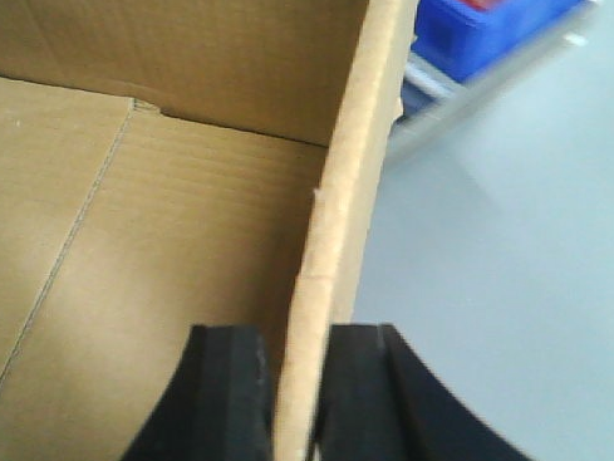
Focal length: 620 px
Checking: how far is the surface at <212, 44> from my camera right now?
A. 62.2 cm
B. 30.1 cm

B

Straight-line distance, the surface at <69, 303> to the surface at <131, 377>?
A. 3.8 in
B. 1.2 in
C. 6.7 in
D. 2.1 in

D

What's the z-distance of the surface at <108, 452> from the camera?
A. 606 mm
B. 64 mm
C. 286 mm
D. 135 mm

C

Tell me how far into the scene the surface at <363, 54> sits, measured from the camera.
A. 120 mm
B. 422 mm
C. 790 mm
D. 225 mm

A

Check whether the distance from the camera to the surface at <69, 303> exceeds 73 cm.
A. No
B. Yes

A

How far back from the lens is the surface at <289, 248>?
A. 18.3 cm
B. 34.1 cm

B

